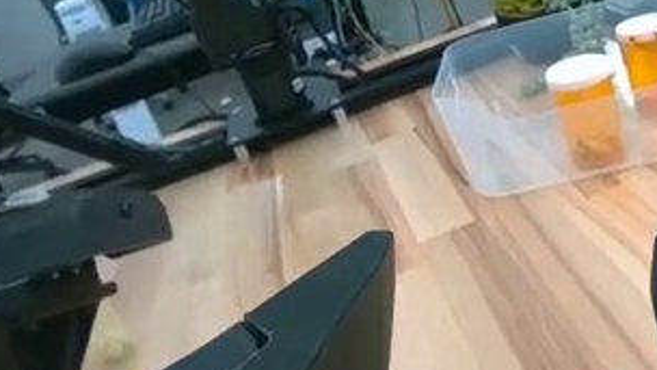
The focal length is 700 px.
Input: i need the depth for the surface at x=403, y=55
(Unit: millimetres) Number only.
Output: 808
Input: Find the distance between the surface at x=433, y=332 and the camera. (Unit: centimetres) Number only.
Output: 38.8
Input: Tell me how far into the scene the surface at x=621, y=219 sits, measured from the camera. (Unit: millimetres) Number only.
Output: 406
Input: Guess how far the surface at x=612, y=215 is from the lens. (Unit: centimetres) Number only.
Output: 41.4
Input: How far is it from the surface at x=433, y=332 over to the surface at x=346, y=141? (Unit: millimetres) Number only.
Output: 337
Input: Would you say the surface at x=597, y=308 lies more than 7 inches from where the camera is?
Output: yes
